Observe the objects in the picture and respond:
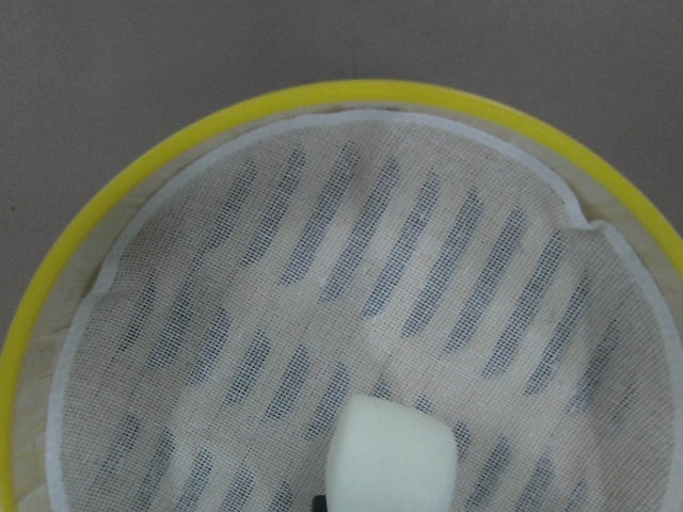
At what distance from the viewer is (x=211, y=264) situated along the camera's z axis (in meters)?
0.178

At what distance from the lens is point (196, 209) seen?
0.560ft

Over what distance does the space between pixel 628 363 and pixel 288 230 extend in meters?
0.125

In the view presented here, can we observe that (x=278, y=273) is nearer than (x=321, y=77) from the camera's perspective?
Yes

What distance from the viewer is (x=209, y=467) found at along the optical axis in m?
0.182

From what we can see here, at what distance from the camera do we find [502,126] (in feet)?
0.475

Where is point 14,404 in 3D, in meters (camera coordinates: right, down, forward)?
(-0.100, 0.045, 0.151)

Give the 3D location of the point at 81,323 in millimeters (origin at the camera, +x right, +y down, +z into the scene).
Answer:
(-89, 22, 169)

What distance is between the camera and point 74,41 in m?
0.204

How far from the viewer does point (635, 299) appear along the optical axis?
0.161 meters

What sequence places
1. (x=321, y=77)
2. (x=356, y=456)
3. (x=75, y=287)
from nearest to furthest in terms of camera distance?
(x=356, y=456) → (x=75, y=287) → (x=321, y=77)

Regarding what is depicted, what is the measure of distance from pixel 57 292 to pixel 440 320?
0.412ft

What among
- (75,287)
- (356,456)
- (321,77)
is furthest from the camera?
(321,77)

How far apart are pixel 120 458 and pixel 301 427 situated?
6.5 centimetres

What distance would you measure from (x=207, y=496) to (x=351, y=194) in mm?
122

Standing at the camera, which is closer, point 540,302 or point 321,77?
point 540,302

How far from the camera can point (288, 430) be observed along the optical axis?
7.08 inches

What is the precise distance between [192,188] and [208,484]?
108 millimetres

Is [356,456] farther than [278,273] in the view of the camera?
No

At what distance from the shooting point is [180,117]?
0.203 metres

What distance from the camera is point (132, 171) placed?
0.477 ft

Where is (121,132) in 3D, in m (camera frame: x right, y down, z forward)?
(-0.091, -0.052, 0.205)

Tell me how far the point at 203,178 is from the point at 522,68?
12.9 centimetres
